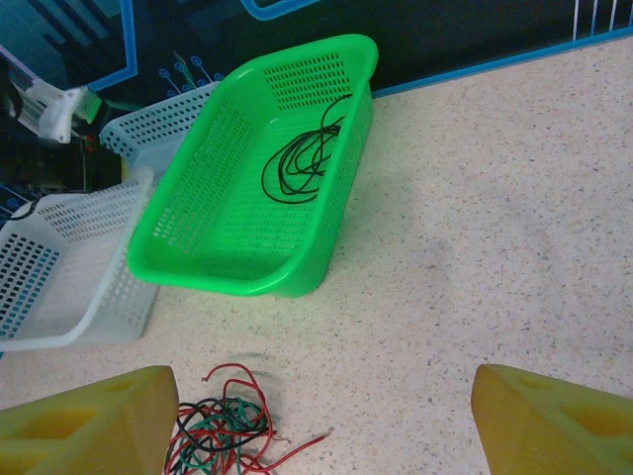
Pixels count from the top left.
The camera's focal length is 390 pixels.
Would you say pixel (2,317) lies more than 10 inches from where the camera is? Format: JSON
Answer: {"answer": true}
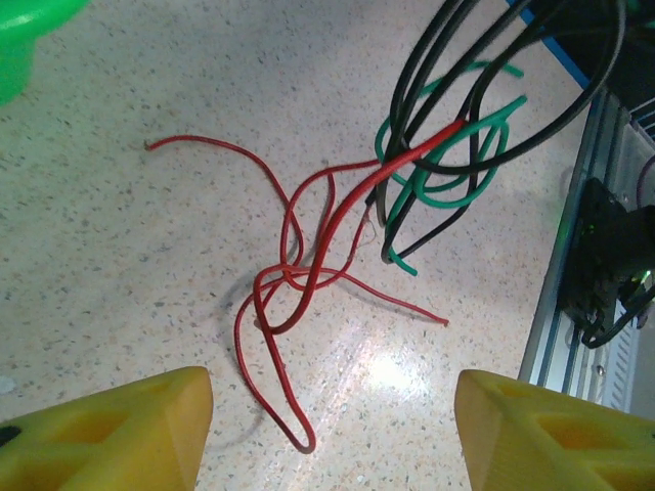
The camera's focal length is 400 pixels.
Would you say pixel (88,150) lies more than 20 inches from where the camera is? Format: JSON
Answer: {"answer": false}
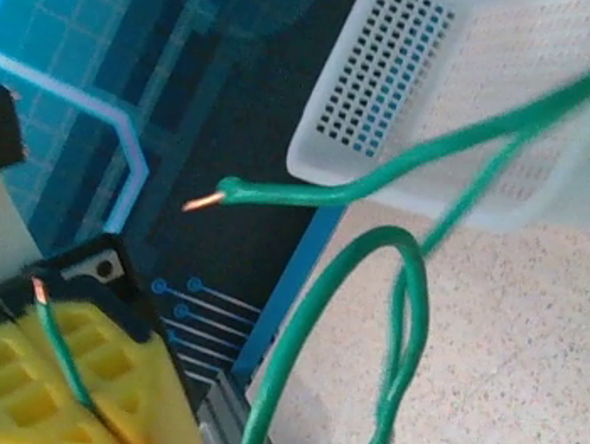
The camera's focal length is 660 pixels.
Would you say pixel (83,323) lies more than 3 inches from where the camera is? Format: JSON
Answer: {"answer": true}
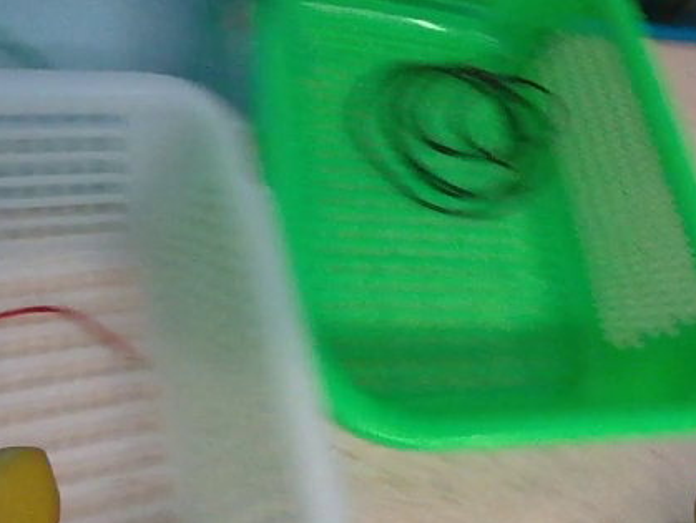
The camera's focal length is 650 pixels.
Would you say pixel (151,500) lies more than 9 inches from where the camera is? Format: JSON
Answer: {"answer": true}
